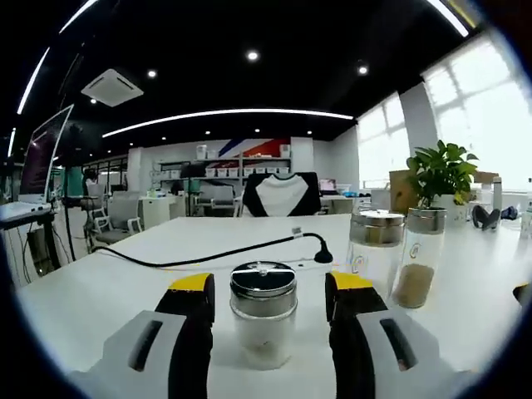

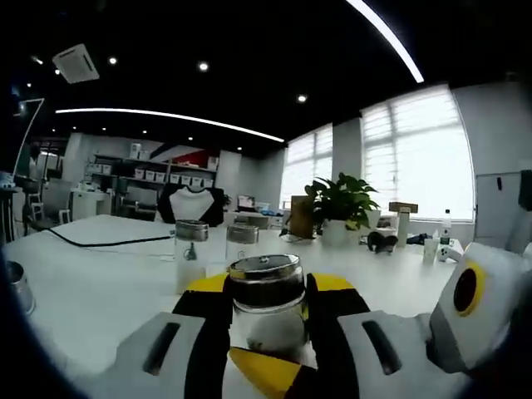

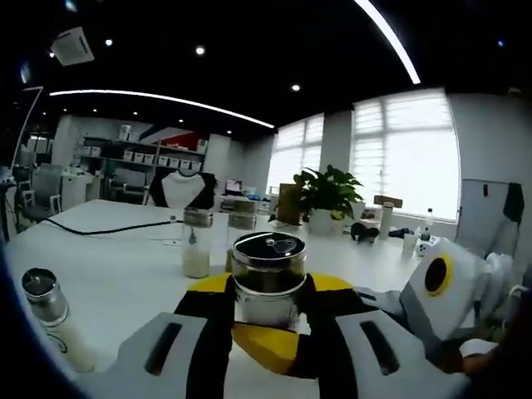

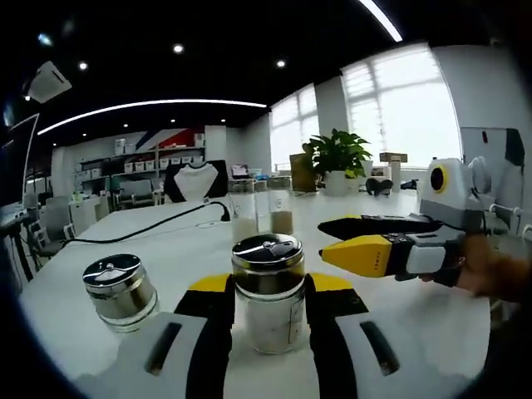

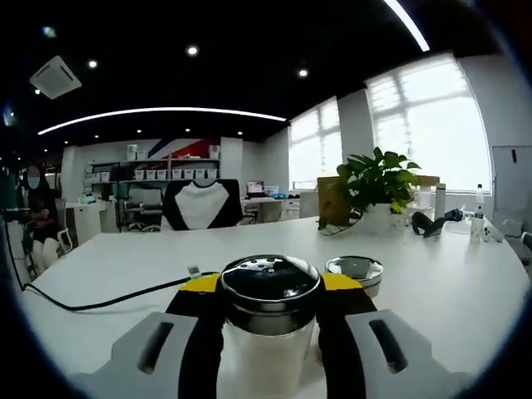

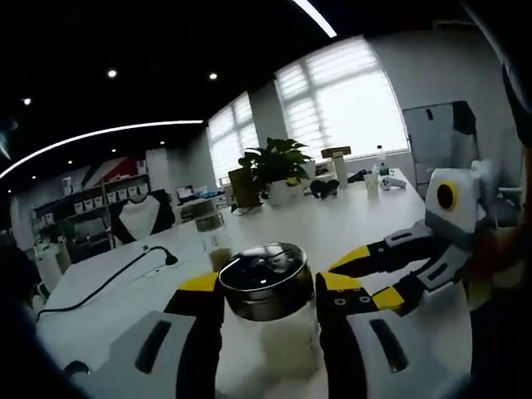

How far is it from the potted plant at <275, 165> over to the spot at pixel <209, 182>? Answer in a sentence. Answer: The distance separating the potted plant at <275, 165> and the spot at pixel <209, 182> is roughly 3.90m.
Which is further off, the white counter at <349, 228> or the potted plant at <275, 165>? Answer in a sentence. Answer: Depth comparison of the white counter at <349, 228> and the potted plant at <275, 165>: the farther is the potted plant.
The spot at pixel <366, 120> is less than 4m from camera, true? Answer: Yes
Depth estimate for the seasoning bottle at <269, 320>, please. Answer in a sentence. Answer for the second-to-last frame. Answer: In camera coordinates, the seasoning bottle at <269, 320> has a depth of 0.07m.
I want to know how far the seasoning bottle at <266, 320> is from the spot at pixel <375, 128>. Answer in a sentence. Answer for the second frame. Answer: Measured in 3D, the distance from the seasoning bottle at <266, 320> to the spot at pixel <375, 128> is 2.89m.
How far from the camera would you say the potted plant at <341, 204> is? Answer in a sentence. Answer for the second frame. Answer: The camera is separated from the potted plant at <341, 204> by 0.79m.
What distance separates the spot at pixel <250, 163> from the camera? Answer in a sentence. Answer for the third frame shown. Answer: By my estimate, the spot at pixel <250, 163> is 5.28m from the camera.
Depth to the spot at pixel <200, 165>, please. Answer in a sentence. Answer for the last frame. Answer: The image puts the spot at pixel <200, 165> at a depth of 4.59m.
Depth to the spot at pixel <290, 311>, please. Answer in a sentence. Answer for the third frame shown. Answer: The estimated depth of the spot at pixel <290, 311> from the camera is 0.09m.
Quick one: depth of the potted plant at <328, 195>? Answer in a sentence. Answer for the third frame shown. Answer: The camera depth at the potted plant at <328, 195> is 0.86m.
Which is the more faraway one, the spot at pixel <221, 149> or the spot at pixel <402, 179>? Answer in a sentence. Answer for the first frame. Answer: For the spot at pixel <221, 149> versus the spot at pixel <402, 179>, the deeper object is the spot at pixel <221, 149>.
